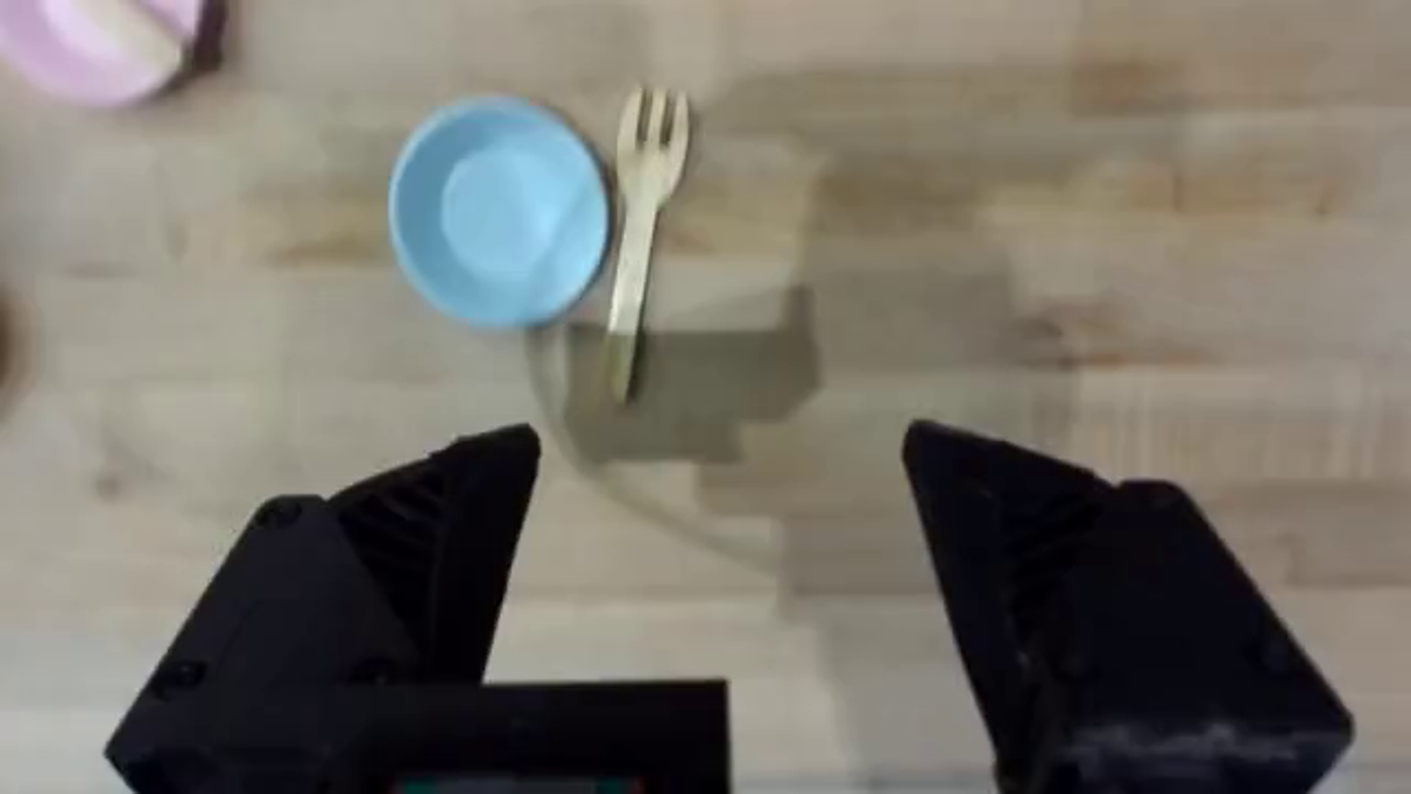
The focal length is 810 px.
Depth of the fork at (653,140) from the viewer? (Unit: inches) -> 11.4in
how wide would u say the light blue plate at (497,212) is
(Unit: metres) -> 0.078m
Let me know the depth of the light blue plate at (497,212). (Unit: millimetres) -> 294mm
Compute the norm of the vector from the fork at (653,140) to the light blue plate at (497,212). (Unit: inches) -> 2.5in
